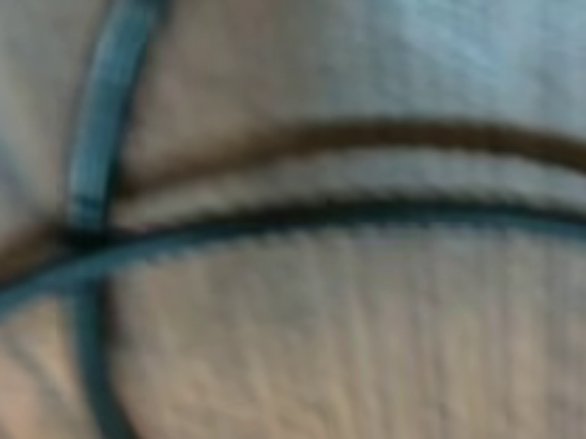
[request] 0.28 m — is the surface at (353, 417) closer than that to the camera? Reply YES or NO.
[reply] YES.
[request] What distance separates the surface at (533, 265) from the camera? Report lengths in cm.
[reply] Approximately 11 cm.
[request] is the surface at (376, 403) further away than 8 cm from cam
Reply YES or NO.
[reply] YES.
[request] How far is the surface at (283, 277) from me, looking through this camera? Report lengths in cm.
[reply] Approximately 11 cm.
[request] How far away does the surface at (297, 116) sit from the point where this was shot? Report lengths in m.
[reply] Approximately 0.10 m.
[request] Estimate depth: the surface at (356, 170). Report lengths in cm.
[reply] Approximately 10 cm.
